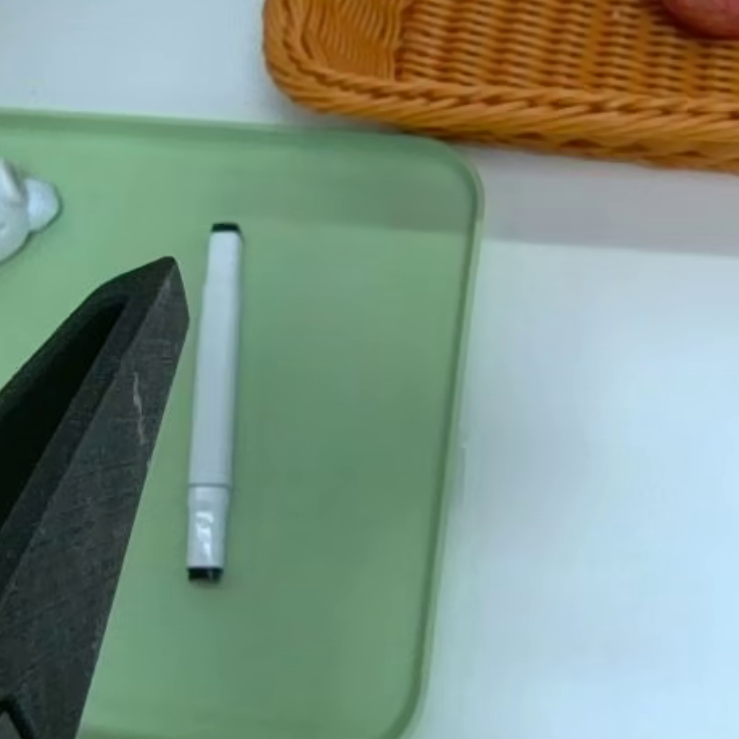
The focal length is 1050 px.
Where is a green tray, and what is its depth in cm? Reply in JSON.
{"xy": [263, 665], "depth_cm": 39.9}
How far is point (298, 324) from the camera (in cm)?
45.0
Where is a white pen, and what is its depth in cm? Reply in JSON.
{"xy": [213, 429], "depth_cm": 42.0}
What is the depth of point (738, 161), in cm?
45.4
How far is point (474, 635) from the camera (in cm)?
40.1
